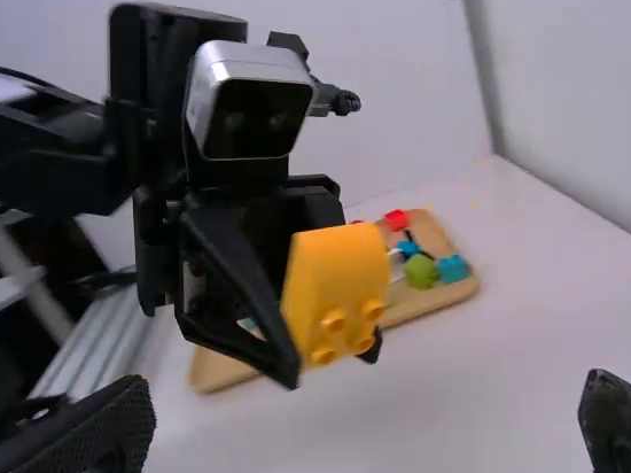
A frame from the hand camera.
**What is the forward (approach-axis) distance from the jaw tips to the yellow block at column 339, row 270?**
5cm

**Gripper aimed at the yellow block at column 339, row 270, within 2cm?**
yes

